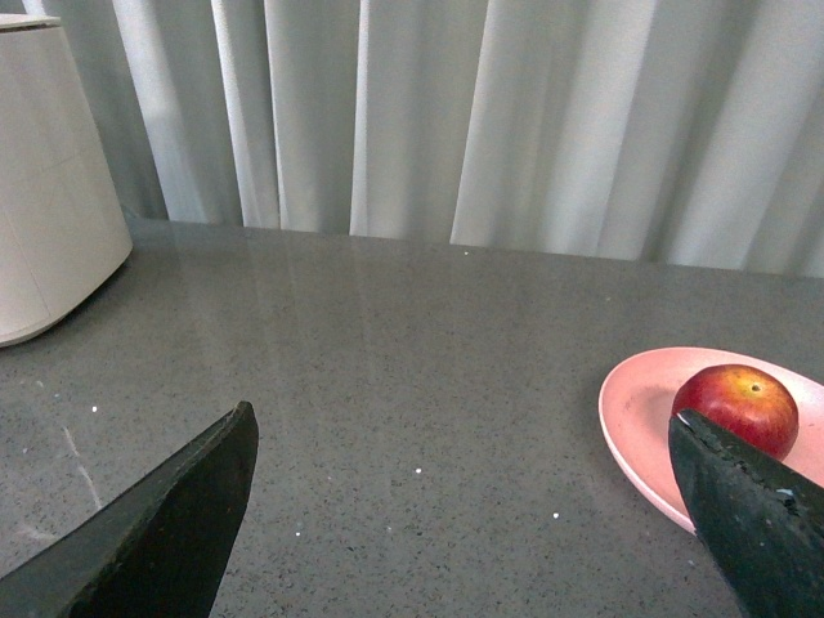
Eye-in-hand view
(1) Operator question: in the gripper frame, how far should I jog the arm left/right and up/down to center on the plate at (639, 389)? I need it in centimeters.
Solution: 19.7 cm to the right, 21.8 cm down
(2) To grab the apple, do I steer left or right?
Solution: right
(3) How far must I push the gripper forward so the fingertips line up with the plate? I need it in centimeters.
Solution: 28.8 cm
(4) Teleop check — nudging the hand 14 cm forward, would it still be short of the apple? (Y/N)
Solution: Y
